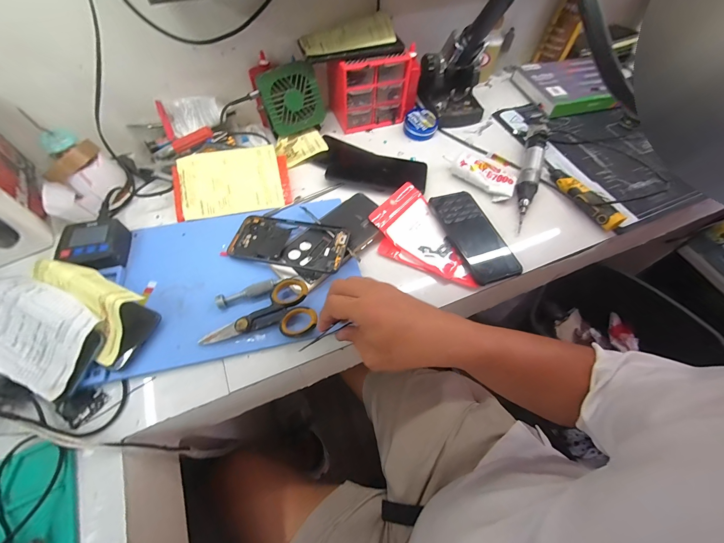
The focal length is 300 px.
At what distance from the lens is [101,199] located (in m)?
0.453

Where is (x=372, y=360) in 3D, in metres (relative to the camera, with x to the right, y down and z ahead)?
(0.010, 0.091, 0.310)

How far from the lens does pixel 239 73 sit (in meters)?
0.522

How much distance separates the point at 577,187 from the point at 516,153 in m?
0.134

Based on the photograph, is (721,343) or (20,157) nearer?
(20,157)

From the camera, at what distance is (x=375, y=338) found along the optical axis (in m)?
0.293

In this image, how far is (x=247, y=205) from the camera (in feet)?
1.573

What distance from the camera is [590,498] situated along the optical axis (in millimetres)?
241

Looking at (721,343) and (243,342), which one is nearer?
(243,342)

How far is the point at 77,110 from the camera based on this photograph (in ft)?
1.561

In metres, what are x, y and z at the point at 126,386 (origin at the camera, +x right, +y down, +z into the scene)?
(-0.270, 0.131, 0.349)

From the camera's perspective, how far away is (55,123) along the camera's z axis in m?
0.478

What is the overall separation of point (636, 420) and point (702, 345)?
749mm

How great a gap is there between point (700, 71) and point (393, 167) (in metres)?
0.643

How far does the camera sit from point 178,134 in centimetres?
53.3

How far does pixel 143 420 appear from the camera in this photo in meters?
0.758

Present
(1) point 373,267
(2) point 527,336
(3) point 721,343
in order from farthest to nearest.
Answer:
1. (3) point 721,343
2. (1) point 373,267
3. (2) point 527,336

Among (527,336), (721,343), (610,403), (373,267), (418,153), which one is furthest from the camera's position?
(721,343)

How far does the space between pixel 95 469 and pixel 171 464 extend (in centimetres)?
10.1

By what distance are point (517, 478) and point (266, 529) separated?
349 millimetres

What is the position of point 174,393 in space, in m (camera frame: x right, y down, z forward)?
(-0.515, 0.337, 0.838)

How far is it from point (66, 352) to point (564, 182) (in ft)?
2.364

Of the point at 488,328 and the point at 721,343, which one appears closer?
the point at 488,328
